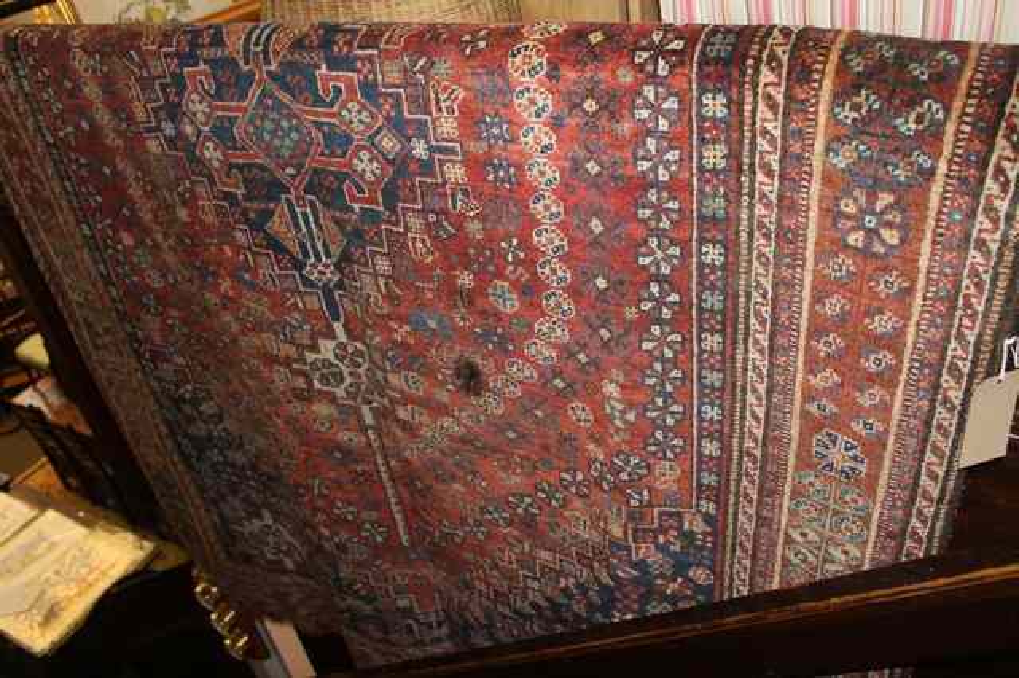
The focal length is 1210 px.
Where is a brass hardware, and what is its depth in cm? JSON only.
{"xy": [228, 621], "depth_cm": 106.9}
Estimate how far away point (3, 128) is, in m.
0.850
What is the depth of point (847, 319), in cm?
65.7
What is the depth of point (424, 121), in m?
0.693
